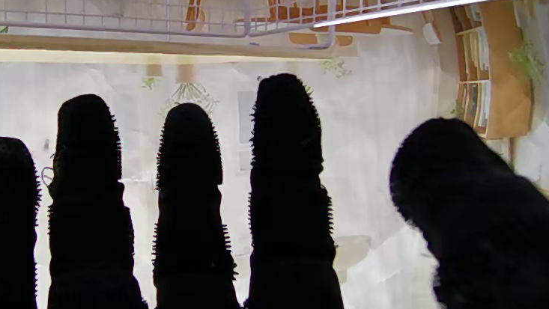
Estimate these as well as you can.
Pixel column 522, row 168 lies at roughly 46.6 in from the camera.
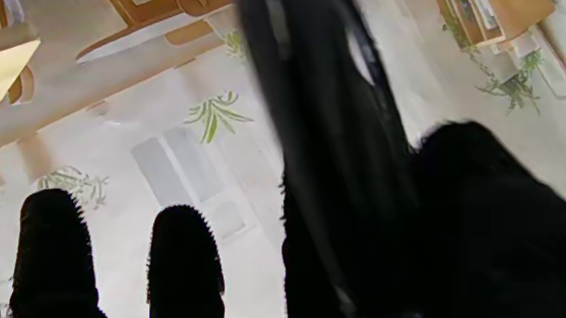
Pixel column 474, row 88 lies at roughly 35.4 in from the camera.
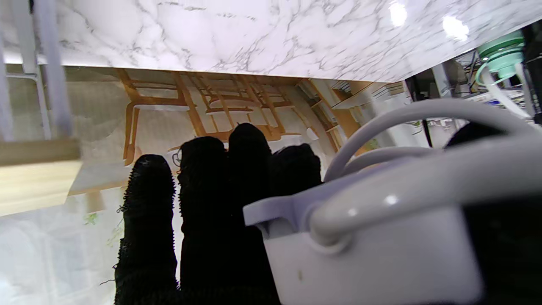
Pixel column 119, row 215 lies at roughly 17.5 in from the camera.
